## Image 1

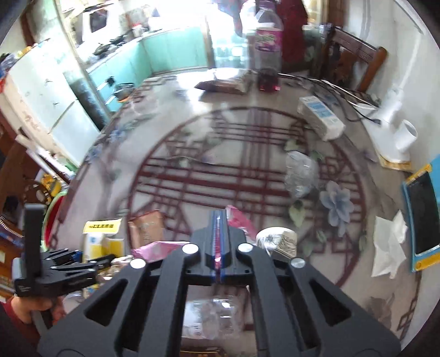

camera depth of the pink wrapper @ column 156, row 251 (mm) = 181
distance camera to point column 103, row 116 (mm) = 1569
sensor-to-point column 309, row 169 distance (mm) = 235
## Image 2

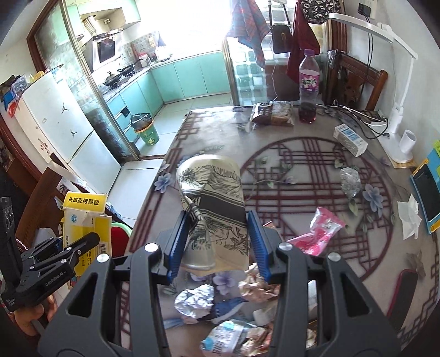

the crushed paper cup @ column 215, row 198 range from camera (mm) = 121
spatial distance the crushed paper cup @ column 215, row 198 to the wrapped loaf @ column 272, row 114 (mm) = 477
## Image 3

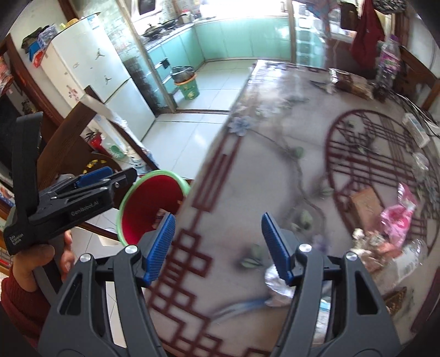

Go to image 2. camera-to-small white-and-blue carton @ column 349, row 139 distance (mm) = 376
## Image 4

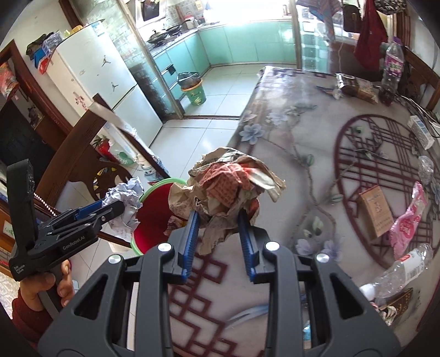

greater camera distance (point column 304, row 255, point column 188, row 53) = point column 188, row 53
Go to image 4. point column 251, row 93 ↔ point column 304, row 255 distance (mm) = 1872
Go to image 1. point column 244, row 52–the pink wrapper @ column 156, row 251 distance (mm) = 1103
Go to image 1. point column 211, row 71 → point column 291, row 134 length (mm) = 324
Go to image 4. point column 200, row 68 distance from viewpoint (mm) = 2290
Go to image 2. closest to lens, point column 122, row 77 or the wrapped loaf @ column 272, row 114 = wrapped loaf @ column 272, row 114
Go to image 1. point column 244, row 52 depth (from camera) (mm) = 854
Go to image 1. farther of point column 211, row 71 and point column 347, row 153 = point column 211, row 71
